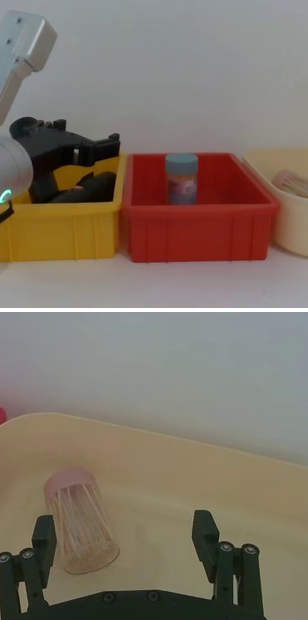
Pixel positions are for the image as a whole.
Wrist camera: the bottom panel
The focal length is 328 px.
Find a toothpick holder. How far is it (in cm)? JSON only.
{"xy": [80, 524], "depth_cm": 26.3}
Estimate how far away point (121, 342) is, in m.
0.292
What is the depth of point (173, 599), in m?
0.112
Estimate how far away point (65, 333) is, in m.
0.301
